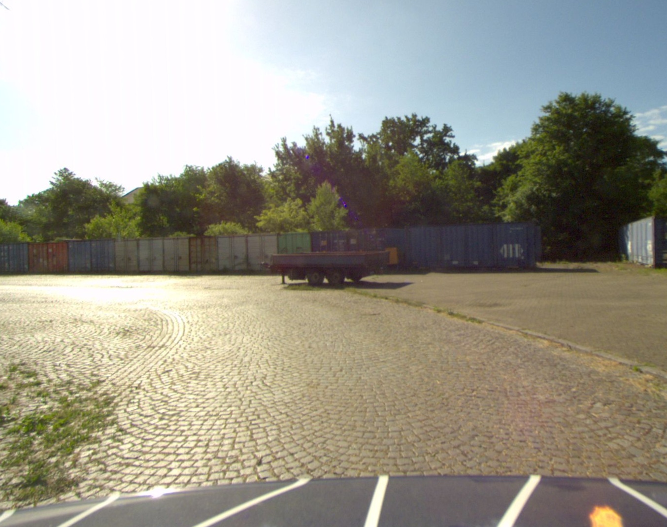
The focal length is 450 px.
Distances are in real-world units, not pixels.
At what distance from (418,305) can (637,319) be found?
5.67 metres

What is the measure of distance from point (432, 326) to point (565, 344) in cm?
292

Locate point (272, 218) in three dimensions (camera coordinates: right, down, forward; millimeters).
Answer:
(-4487, -3490, 35390)

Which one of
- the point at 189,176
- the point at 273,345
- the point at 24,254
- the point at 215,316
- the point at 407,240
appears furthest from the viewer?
the point at 189,176

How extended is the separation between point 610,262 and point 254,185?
131 feet

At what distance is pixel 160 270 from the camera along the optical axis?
34292mm

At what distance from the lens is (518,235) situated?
2298 cm

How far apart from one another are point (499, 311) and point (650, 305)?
3.99 metres

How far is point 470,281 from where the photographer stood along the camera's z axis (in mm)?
19479

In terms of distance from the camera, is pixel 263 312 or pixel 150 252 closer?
pixel 263 312

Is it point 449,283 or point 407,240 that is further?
point 407,240

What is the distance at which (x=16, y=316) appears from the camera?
43.5 feet

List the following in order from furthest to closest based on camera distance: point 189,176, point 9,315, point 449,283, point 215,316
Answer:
point 189,176 → point 449,283 → point 9,315 → point 215,316

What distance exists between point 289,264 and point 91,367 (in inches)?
511

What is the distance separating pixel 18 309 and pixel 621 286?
20411mm

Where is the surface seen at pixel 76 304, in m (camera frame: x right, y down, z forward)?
(-8.67, 1.39, 16.55)

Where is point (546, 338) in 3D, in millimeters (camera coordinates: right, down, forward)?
(3827, 1333, 7664)

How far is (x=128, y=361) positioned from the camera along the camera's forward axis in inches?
298

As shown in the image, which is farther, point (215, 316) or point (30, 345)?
point (215, 316)

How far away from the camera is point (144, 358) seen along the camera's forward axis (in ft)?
25.6

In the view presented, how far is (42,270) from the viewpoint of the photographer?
40.3 meters

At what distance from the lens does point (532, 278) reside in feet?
64.3

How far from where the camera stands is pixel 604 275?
19.6 meters
